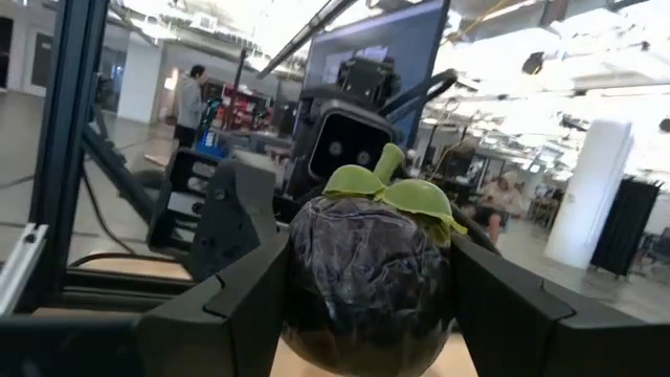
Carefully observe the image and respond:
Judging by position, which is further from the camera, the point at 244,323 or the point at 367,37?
the point at 367,37

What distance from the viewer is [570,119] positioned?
497.7 cm

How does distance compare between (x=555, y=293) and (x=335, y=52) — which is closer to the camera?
(x=555, y=293)

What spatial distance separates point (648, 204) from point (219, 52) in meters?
6.424

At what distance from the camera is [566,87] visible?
466.9cm

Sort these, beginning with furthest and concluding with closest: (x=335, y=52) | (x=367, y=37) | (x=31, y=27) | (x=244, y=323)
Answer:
(x=31, y=27)
(x=335, y=52)
(x=367, y=37)
(x=244, y=323)

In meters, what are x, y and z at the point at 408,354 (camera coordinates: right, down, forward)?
(0.019, 0.042, 0.087)

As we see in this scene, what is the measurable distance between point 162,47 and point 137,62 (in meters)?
0.389

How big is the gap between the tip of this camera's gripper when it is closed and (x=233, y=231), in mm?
78

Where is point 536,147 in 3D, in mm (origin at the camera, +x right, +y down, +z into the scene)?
(3014, -647, 5103)

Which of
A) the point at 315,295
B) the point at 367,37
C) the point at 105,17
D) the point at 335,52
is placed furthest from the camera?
the point at 335,52

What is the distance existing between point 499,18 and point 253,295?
16.084ft

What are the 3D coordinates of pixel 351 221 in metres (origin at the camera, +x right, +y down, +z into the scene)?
(0.004, 0.009, 0.095)

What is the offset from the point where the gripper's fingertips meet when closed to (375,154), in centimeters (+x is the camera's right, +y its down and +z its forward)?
(1.4, -4.0, 10.1)

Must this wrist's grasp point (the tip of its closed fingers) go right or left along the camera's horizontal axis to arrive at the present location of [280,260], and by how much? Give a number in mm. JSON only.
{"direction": "left", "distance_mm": 25}

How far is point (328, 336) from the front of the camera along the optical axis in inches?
3.46

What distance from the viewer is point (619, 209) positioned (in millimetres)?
5117

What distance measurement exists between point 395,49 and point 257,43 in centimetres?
424.1

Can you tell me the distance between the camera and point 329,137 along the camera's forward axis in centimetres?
20.3

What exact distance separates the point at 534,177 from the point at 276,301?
6.024 meters

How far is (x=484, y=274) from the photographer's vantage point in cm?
8.0

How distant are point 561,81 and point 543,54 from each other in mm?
565

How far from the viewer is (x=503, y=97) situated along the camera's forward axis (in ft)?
16.279

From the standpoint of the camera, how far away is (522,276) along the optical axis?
7.5 cm

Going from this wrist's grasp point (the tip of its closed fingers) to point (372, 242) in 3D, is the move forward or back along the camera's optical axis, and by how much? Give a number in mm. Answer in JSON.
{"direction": "back", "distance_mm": 19}

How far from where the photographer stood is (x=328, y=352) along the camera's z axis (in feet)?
0.292

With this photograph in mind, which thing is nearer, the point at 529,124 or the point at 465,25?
the point at 465,25
